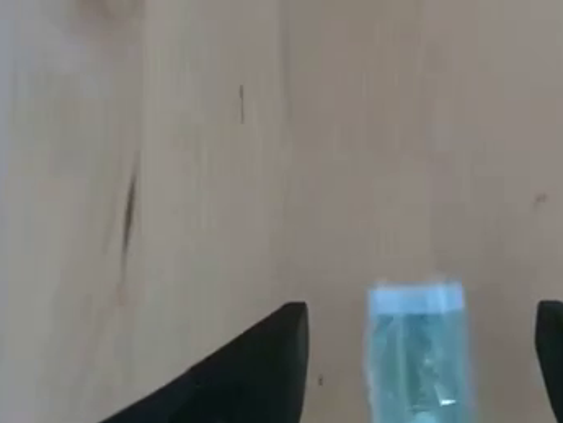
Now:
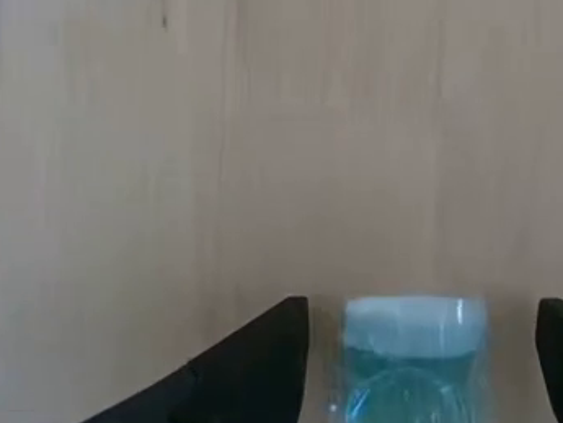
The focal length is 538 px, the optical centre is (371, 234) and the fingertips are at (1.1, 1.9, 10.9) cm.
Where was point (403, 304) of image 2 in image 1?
[403, 293]
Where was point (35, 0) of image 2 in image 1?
[162, 106]
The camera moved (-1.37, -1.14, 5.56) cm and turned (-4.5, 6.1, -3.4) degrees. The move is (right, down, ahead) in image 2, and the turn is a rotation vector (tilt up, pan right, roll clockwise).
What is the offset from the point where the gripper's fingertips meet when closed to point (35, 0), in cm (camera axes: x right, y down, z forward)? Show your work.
Match in image 1: (162, 106)
Lens distortion: small
With the camera's turn undone = (162, 106) rotated by (4.5, -6.1, 3.4) degrees = (97, 38)
Shift in x = 97 − 35 = 62 px
Pixels from centre = 97 − 371 = -274 px
Depth = (focal length × move right − pixels from centre × move ahead) / shift = (538 × (-1.37) − (-274) × 5.56) / 62 = (-737.06 − (-1523.44)) / 62 = 786.38 / 62 = 12.7 cm
Right of the camera = (x − centre x) × depth / focal length = (35 − 371) × 12.7 / 538 = -7.9 cm
Down from the camera = (y − centre y) × depth / focal length = (0 − 234) × 12.7 / 538 = -5.5 cm
Offset = (right, down, depth) − fingertips = (-7.9, -5.5, 12.7) − (1.1, 1.9, 10.9) = (-9.0, -7.4, 1.8) cm
Between the fingers? no
